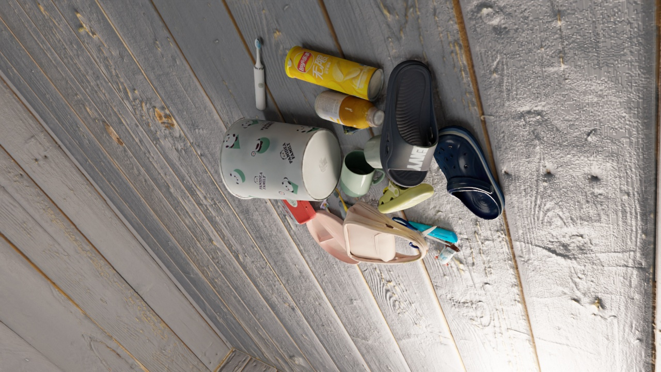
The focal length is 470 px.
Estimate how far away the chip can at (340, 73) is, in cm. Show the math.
Opposite edges: (285, 60), (383, 87)
Physical size across the line of sight ~ 21.9 cm
Apparent size = sqrt((383 - 285)**2 + (87 - 60)**2) = 102 px
Depth = focal length * physical size / apparent size = 470 * 21.9 / 102 = 100.9 cm
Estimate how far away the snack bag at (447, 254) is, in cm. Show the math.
Opposite edges: (454, 243), (438, 261)
Physical size across the line of sight ~ 6.3 cm
Apparent size = sqrt((454 - 438)**2 + (261 - 243)**2) = 24 px
Depth = focal length * physical size / apparent size = 470 * 6.3 / 24 = 123.4 cm
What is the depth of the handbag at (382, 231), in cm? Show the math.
Opposite edges: (348, 209), (425, 255)
Physical size across the line of sight ~ 25.1 cm
Apparent size = sqrt((425 - 348)**2 + (255 - 209)**2) = 90 px
Depth = focal length * physical size / apparent size = 470 * 25.1 / 90 = 131.1 cm
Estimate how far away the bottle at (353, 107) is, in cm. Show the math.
Opposite edges: (314, 101), (383, 120)
Physical size across the line of sight ~ 15.8 cm
Apparent size = sqrt((383 - 314)**2 + (120 - 101)**2) = 72 px
Depth = focal length * physical size / apparent size = 470 * 15.8 / 72 = 103.1 cm
